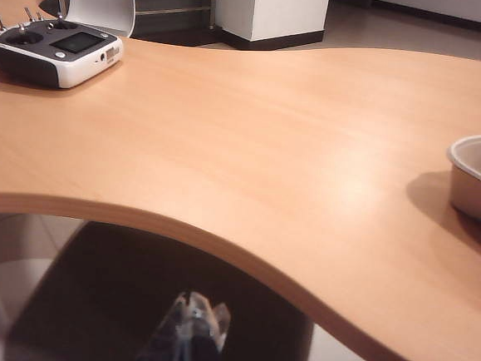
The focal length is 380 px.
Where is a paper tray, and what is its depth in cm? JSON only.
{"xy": [466, 175], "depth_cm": 33.1}
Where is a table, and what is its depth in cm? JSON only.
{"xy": [264, 152], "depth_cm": 42.9}
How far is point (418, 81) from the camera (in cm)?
65.9
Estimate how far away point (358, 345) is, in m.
0.25
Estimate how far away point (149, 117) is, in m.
0.49
